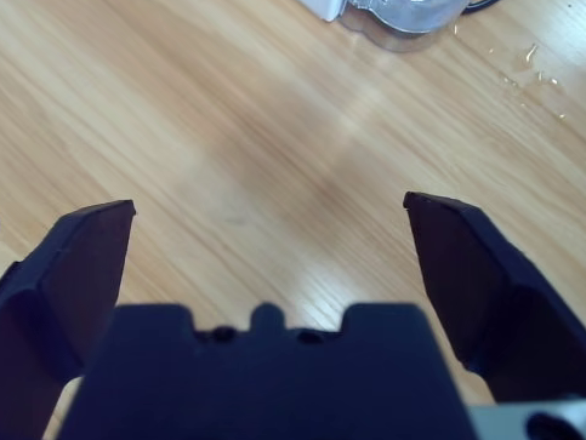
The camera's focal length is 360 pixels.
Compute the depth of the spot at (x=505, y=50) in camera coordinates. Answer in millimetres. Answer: about 268 mm
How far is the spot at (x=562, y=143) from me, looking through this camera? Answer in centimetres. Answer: about 26.4 cm
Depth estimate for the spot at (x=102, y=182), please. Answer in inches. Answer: about 10.0 in
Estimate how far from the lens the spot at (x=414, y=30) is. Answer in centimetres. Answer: about 24.2 cm
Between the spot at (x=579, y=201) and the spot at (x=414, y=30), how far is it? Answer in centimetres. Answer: about 16.3 cm
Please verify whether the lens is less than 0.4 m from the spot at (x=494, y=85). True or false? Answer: true
